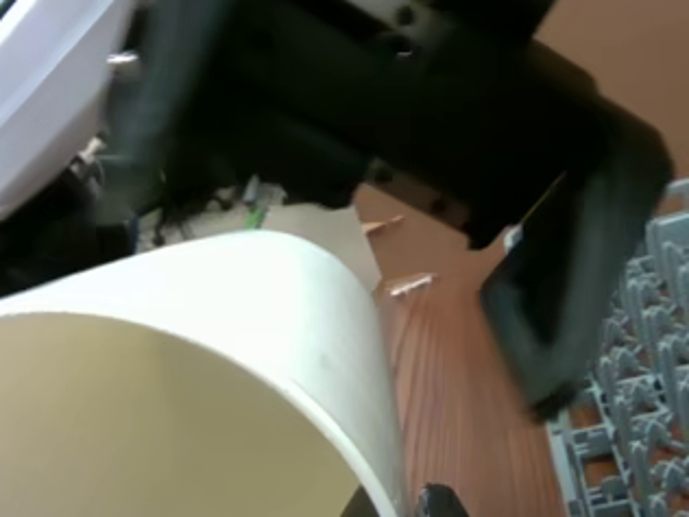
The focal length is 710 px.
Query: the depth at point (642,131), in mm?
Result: ~171 millimetres
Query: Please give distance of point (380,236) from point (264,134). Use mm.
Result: ~803 millimetres
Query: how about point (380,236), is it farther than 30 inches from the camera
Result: Yep
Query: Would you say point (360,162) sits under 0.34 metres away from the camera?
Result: Yep
